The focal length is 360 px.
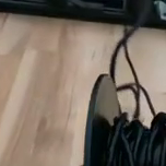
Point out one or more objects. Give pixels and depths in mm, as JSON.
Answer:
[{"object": "small two-disc spool", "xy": [142, 161], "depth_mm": 120}]

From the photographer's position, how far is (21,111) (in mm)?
469

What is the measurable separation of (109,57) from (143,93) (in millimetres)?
93

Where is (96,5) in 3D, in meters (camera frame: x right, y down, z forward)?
(0.027, -0.134, 0.641)

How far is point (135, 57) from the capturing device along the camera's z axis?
565 mm

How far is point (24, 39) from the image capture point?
58.9 cm

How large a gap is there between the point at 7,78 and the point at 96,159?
0.412 m

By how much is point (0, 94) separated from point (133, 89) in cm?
17.4

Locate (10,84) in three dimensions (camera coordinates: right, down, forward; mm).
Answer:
(-92, 4, 508)

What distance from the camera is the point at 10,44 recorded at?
578 millimetres

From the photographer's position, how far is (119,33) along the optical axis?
2.017 ft

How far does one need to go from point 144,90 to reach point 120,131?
15.14 inches

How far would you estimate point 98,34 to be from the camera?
1.997 ft

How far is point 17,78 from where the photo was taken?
20.43 inches

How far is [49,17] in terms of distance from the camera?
2.104 feet
